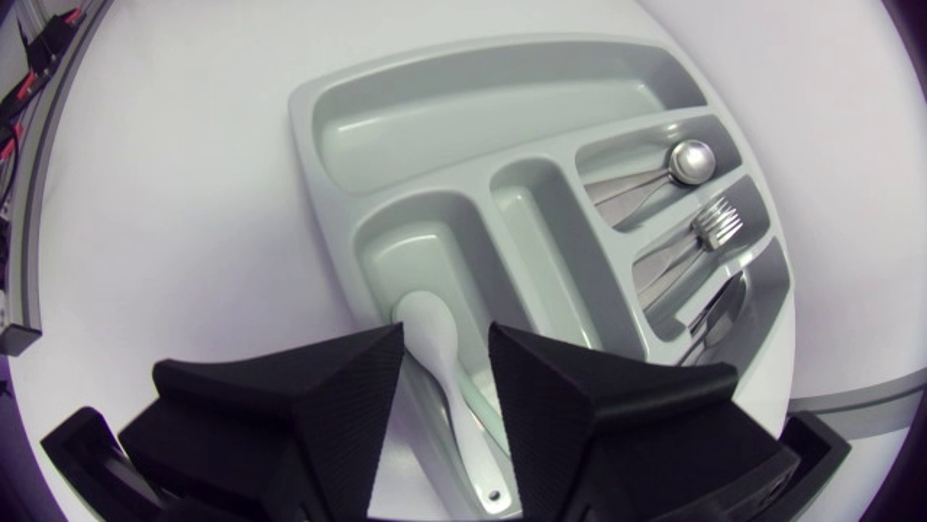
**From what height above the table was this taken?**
The camera is at 6.6 inches.

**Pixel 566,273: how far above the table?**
It's 0.6 inches up.

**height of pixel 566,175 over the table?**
It's 1.8 inches up.

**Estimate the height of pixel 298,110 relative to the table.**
Its height is 1.3 inches.

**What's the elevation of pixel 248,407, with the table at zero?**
Its height is 4.8 inches.

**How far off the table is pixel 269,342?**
Its height is 0.0 inches.

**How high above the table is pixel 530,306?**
Its height is 1.6 inches.

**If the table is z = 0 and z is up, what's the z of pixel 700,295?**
It's 1.0 inches up.

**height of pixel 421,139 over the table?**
Its height is 0.0 inches.

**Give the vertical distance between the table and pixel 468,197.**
Its height is 1.6 inches.

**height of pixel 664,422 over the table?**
Its height is 5.2 inches.

